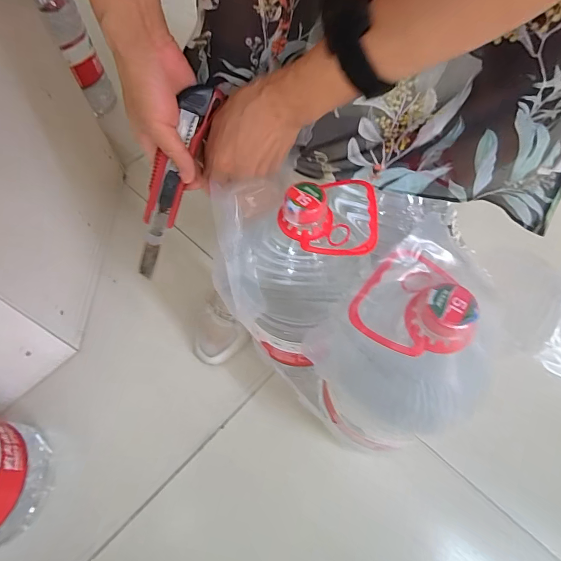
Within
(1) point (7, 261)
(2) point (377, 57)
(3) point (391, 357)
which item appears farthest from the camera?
(1) point (7, 261)

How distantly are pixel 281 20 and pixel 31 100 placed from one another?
1.494 ft

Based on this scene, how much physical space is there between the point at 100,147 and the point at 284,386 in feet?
1.944

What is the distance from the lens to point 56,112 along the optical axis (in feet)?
2.003

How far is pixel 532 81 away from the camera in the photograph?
12.00 inches

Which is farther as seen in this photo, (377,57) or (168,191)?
(168,191)

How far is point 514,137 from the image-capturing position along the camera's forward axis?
0.345 m

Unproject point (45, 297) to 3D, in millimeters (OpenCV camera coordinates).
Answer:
(-366, 26, 572)

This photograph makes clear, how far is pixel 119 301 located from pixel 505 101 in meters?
0.661

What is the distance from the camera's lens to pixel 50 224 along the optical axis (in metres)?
0.589

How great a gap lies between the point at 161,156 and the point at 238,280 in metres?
0.144

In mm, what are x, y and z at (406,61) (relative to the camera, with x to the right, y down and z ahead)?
(85, -148, 248)

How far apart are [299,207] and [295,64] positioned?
0.113m

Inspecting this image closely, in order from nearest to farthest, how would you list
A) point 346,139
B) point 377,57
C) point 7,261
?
1. point 377,57
2. point 346,139
3. point 7,261

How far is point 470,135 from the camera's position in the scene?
1.187 ft

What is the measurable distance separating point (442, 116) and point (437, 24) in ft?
0.412

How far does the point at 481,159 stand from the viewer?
36.8 cm

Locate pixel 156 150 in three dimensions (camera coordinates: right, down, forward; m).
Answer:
(-0.121, -0.127, 0.359)

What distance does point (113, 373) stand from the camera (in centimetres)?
64.6

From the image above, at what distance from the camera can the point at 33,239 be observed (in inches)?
21.68

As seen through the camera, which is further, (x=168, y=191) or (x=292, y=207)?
(x=168, y=191)

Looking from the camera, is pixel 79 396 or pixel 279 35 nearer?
pixel 279 35

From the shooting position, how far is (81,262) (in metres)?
0.659
